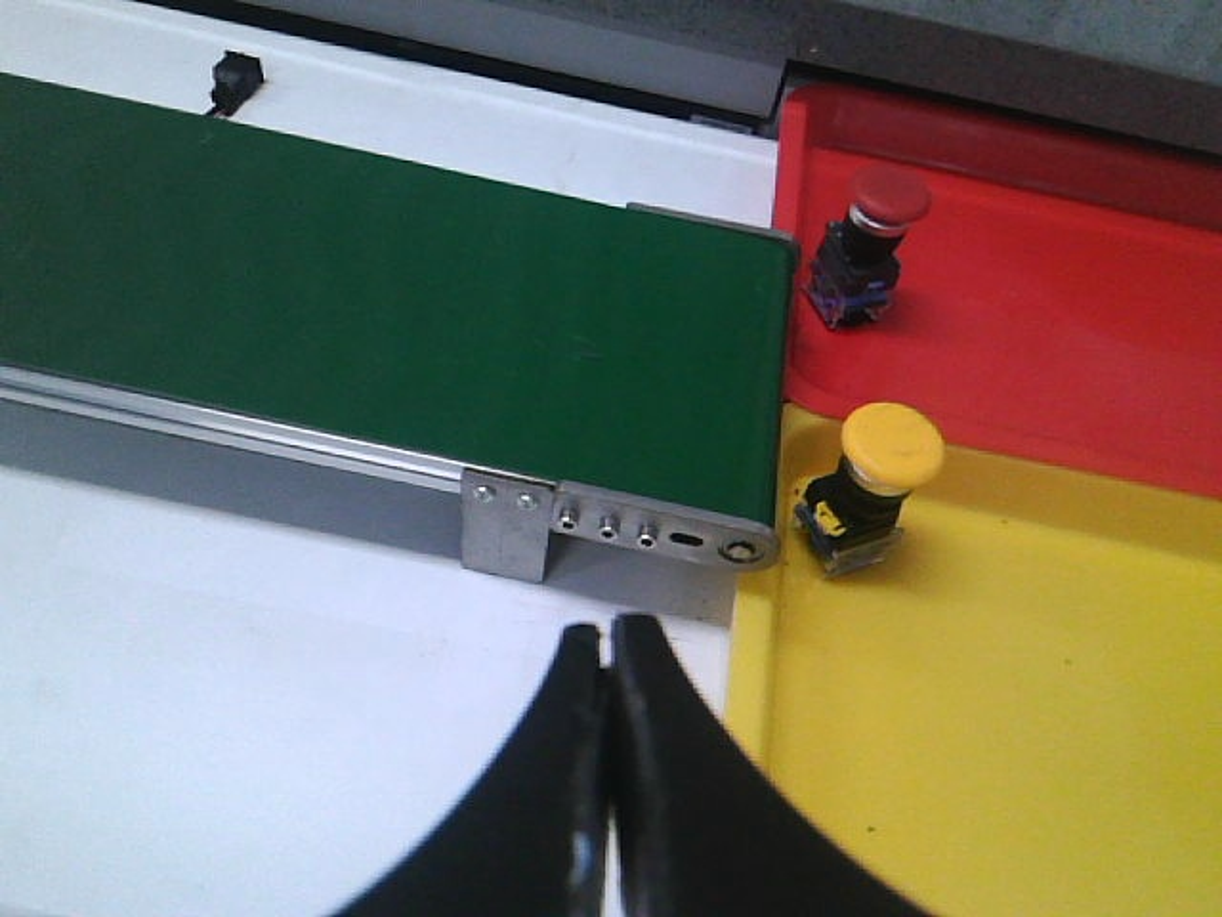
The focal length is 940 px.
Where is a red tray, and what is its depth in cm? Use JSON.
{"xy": [1051, 329], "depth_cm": 49.8}
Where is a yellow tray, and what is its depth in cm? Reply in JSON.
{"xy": [986, 707], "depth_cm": 36.7}
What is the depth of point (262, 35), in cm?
57.5
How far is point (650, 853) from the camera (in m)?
0.070
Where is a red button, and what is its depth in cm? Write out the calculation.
Location: (892, 195)
Endpoints: (854, 194), (928, 194)
Size in the image = 928 − 854 = 74 px
Actual size ≈ 3.4 cm
Distance from the camera = focal length × actual size / size in the image = 940 × 3.4 / 74 = 43.2 cm
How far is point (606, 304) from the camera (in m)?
0.380
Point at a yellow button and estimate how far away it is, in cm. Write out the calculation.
Location: (892, 444)
Endpoints: (872, 403), (914, 487)
Size in the image = √((914 − 872)² + (487 − 403)²) = 94 px
Actual size ≈ 3.6 cm
Distance from the camera = focal length × actual size / size in the image = 940 × 3.6 / 94 = 36.0 cm
